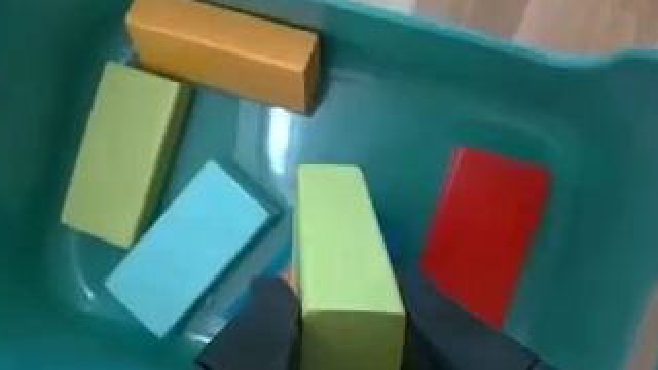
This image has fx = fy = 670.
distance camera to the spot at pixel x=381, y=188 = 235 millimeters
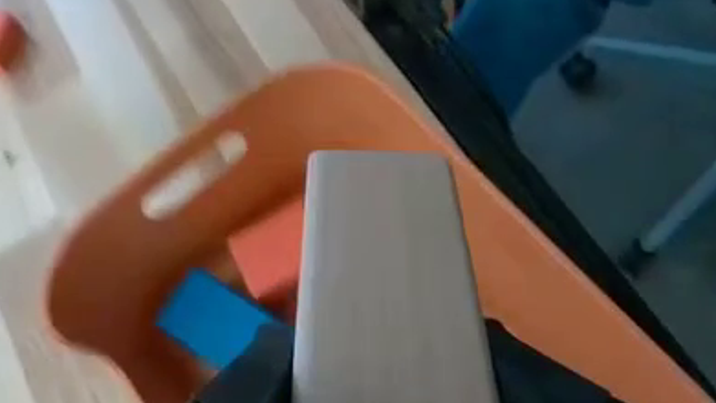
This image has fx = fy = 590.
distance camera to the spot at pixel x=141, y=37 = 331 millimeters
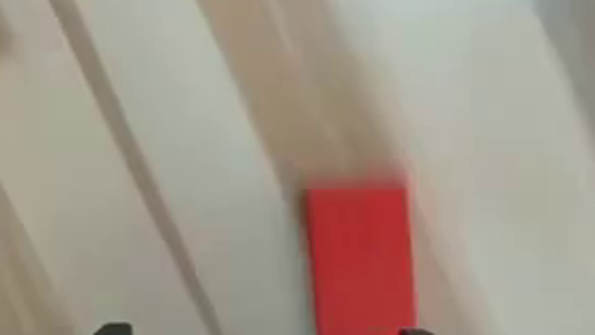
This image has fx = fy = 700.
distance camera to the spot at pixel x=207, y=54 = 223 millimeters
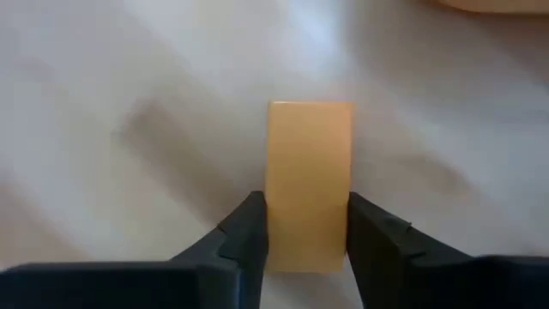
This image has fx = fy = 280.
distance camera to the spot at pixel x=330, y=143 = 95 millimeters
